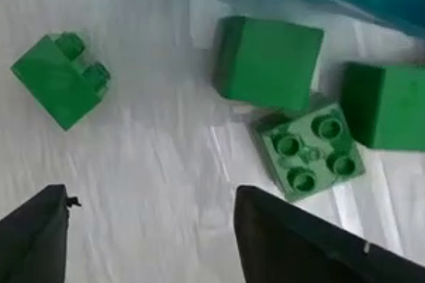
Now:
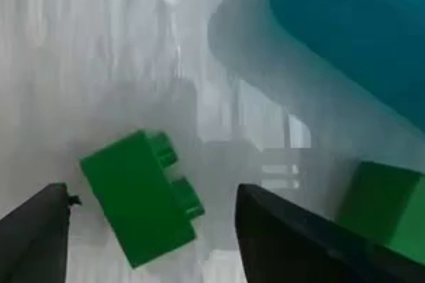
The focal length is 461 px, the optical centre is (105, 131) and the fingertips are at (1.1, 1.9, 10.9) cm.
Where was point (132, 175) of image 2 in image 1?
[51, 70]
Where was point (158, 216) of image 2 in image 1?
[74, 93]
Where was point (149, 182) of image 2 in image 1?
[62, 70]
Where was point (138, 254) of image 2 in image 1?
[67, 121]
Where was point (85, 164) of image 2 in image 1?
[14, 69]
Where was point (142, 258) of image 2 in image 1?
[70, 123]
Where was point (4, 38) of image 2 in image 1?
out of view
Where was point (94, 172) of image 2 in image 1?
[23, 74]
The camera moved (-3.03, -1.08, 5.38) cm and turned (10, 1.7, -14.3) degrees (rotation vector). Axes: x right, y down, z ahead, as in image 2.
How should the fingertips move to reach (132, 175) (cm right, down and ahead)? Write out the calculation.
Match in image 1: (51, 70)
Lens distortion: small
Without the rotation = (51, 70) rotated by (-10, -1.7, 14.3) degrees = (45, 137)
Parallax in x = 45 - 132 = -87 px
Pixels from centre = 45 - 105 = -60 px
Depth = (focal length · move right - pixels from centre · move ahead) / parallax = (461 · (-3.03) - (-60) · 5.38) / (-87) = (-1396.83 - (-322.8)) / (-87) = -1074.03 / (-87) = 12.3 cm
Right of the camera = (x - centre x) · depth / focal length = (132 - 105) · 12.3 / 461 = 0.7 cm
Down from the camera = (y - centre y) · depth / focal length = (175 - 131) · 12.3 / 461 = 1.2 cm
From the fingertips = (right, down, depth) - fingertips = (0.7, 1.2, 12.3) - (1.1, 1.9, 10.9) = (-0.4, -0.7, 1.4) cm
Would closing now pinch that exact spot? no
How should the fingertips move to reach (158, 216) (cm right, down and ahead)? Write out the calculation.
Match in image 1: (74, 93)
Lens distortion: small
Without the rotation = (74, 93) rotated by (-10, -1.7, 14.3) degrees = (61, 165)
Parallax in x = 61 - 158 = -97 px
Pixels from centre = 61 - 105 = -44 px
Depth = (focal length · move right - pixels from centre · move ahead) / parallax = (461 · (-3.03) - (-44) · 5.38) / (-97) = (-1396.83 - (-236.72)) / (-97) = -1160.11 / (-97) = 12.0 cm
Right of the camera = (x - centre x) · depth / focal length = (158 - 105) · 12.0 / 461 = 1.4 cm
Down from the camera = (y - centre y) · depth / focal length = (216 - 131) · 12.0 / 461 = 2.2 cm
From the fingertips = (right, down, depth) - fingertips = (1.4, 2.2, 12.0) - (1.1, 1.9, 10.9) = (0.3, 0.3, 1.1) cm
Would closing now pinch that exact spot? maybe
